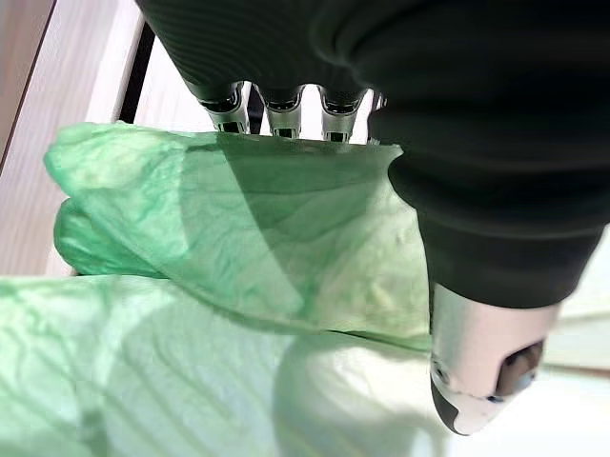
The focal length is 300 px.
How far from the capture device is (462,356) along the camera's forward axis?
79mm

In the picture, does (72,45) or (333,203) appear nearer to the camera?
(333,203)

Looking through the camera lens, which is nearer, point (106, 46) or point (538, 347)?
point (538, 347)

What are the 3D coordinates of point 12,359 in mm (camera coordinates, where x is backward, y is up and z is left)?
(-116, -45, 118)

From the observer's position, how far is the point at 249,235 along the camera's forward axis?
4.61 inches

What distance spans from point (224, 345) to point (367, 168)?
3.55 inches

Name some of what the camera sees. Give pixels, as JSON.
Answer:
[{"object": "cabbage", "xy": [238, 248]}]

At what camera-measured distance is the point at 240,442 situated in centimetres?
11.1

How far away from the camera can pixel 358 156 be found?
11.3cm

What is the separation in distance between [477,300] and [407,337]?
0.155 feet

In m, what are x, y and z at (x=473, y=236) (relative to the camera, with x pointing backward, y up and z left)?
(-0.060, 0.002, -0.032)

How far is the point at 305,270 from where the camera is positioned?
11.1cm

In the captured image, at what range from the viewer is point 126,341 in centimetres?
12.4

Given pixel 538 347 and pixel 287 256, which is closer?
pixel 538 347

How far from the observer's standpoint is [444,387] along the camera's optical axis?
88mm

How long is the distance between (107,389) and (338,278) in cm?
9.9

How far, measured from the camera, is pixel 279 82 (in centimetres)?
8.3
